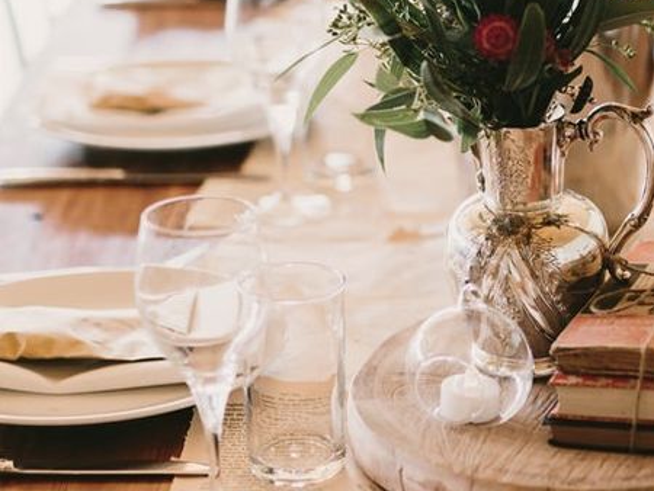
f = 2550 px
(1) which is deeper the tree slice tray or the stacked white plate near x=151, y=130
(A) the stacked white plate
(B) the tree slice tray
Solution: A
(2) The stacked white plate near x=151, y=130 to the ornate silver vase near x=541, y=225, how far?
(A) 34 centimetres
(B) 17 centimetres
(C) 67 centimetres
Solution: C
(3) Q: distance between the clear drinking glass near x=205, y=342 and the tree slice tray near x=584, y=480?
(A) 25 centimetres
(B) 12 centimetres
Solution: A
